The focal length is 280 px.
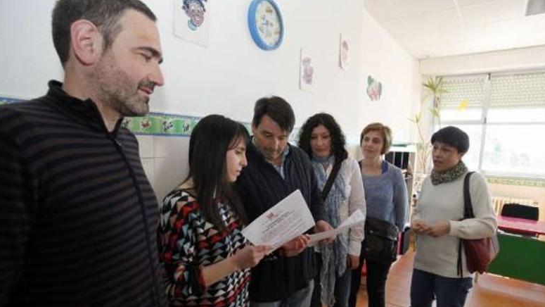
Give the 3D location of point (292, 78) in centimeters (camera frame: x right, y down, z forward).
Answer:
(13, -50, 187)

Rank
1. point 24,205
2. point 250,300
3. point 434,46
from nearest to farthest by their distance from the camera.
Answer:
point 24,205, point 250,300, point 434,46

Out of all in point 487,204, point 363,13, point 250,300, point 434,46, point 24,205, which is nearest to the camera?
point 24,205

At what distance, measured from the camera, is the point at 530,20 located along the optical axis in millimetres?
3278

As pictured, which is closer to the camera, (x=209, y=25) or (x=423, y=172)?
(x=209, y=25)

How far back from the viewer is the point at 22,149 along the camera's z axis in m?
0.49

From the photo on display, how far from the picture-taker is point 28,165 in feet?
1.61

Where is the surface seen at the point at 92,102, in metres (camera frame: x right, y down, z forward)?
(-0.39, -0.11, 0.62)

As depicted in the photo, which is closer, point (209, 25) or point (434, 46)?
point (209, 25)

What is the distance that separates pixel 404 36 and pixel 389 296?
11.0 feet

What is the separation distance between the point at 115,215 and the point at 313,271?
102 centimetres

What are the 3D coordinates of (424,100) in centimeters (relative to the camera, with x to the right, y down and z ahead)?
(296, -103, 535)

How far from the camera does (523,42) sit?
4009 millimetres

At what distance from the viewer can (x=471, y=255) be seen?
147 cm

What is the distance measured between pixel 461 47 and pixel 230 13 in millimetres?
4409

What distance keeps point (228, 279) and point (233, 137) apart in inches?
19.2

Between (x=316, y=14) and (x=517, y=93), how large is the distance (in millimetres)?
4672

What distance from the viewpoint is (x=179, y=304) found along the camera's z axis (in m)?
0.92

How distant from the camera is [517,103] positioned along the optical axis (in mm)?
4641

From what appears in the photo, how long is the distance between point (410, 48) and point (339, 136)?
3712 mm

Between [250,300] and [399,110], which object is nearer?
[250,300]

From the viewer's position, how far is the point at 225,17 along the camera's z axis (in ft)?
4.55

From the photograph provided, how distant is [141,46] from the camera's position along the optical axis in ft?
2.08
